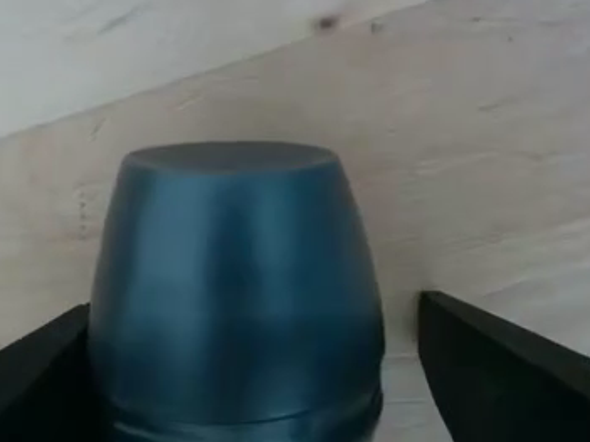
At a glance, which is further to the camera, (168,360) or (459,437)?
(459,437)

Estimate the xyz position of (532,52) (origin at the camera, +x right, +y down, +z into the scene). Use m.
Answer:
(0.035, -0.025, 0.088)

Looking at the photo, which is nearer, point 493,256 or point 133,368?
point 133,368

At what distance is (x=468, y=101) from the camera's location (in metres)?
0.089

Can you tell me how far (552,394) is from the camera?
0.075 m

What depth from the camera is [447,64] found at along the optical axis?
8.8cm

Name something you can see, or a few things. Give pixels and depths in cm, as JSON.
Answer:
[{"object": "tube", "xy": [236, 305], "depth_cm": 7.3}]

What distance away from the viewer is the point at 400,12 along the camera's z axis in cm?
8.6

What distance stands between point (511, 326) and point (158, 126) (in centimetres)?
6.7

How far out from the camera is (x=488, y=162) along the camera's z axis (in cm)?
9.1

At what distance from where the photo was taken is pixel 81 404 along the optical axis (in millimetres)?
81

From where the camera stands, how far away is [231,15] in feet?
0.282

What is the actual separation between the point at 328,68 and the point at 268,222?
0.095 ft

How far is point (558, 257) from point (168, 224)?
63 millimetres

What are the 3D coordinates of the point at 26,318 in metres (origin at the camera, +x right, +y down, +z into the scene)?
(-0.051, 0.018, 0.096)

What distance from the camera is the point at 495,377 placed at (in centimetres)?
8.6
